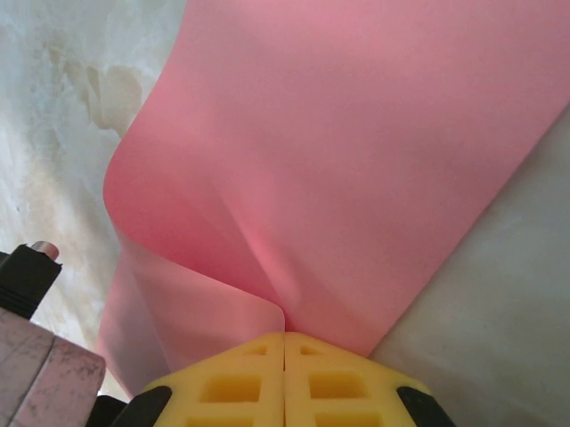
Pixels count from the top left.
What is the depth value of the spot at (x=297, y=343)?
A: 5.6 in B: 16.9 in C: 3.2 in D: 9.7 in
C: 3.2 in
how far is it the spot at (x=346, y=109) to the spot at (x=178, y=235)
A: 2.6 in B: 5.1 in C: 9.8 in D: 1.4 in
A: 2.6 in
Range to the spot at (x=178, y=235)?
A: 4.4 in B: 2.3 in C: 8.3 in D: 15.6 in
A: 4.4 in
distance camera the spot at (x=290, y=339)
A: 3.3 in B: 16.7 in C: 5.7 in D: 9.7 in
A: 3.3 in
